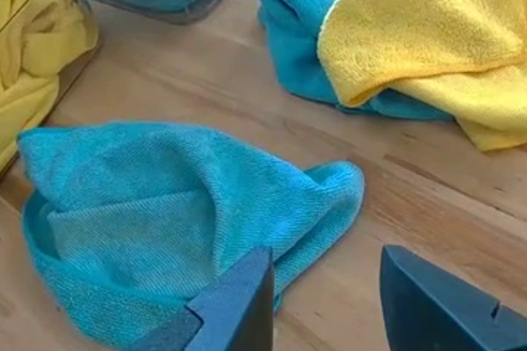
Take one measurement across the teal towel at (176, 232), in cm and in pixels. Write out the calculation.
Physical span ≈ 22.8 cm
Endpoints: (25, 238), (350, 226)
Apparent span = √((350 − 25)² + (238 − 226)²) = 325 px
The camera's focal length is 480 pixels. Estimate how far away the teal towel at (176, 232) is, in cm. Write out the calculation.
Depth = focal length × physical span / apparent span = 480 × 22.8 / 325 = 33.7 cm
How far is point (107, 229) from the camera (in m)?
0.318
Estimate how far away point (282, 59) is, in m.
0.371
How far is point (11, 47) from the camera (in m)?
0.380
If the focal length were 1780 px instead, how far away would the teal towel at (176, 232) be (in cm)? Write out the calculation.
Depth = focal length × physical span / apparent span = 1780 × 22.8 / 325 = 124.9 cm
